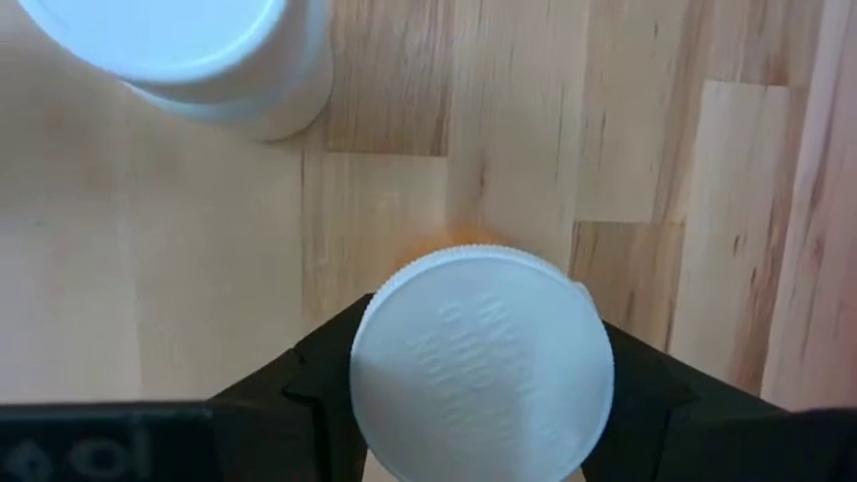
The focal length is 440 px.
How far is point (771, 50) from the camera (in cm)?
14.9
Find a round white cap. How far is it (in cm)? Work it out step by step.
Location: (484, 354)
Endpoints: (351, 364), (612, 364)
Apparent size = 612 - 351 = 261 px
Physical size ≈ 4.5 cm
Depth = focal length · physical size / apparent size = 440 · 4.5 / 261 = 7.6 cm
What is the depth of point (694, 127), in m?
0.15
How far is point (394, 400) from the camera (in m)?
0.08
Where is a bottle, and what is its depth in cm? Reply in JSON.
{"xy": [228, 60], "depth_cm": 5.8}
